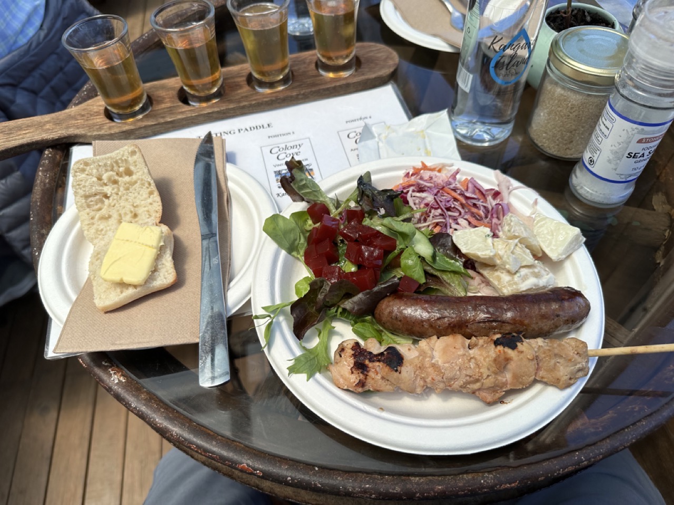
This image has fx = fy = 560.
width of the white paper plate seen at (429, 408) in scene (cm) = 21
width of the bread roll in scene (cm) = 6
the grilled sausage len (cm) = 14
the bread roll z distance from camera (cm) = 44
